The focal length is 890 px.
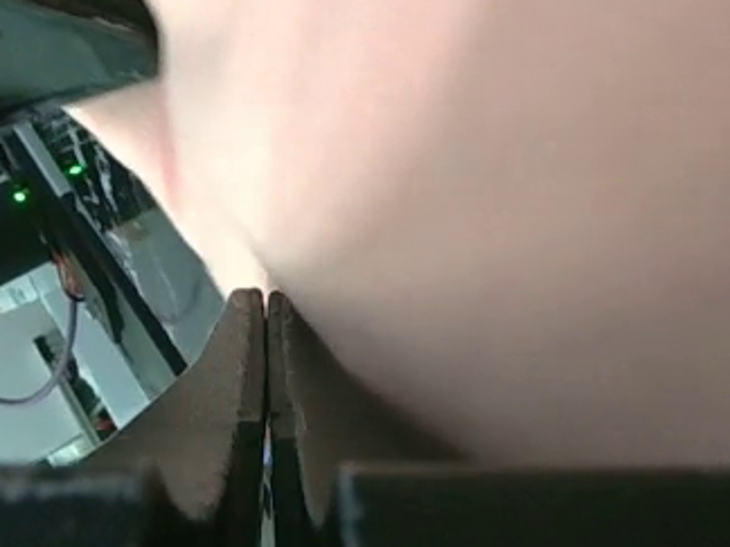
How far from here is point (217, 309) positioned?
0.333 metres

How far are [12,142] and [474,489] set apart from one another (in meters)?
0.583

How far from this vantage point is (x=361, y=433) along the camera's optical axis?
8.7 cm

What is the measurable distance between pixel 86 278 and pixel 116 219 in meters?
0.124

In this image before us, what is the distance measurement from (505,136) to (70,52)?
109mm

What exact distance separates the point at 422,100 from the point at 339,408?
0.147ft

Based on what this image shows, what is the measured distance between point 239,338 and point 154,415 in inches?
1.02

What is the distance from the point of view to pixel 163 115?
0.617 ft

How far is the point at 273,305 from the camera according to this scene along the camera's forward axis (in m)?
0.134

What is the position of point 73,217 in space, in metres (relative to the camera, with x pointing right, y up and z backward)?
(-0.183, 0.035, -0.539)

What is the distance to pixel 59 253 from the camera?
0.569 metres

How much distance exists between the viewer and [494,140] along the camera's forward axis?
0.113 m

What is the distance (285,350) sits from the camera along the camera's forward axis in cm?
11.2

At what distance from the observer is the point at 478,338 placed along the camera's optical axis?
5.22 inches

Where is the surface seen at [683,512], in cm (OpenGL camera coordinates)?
(1.2, -0.9, -3.5)

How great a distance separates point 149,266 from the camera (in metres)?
0.410

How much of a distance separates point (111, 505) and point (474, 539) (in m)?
0.014

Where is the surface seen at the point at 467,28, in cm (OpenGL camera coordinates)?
(1.2, 3.0, -10.6)
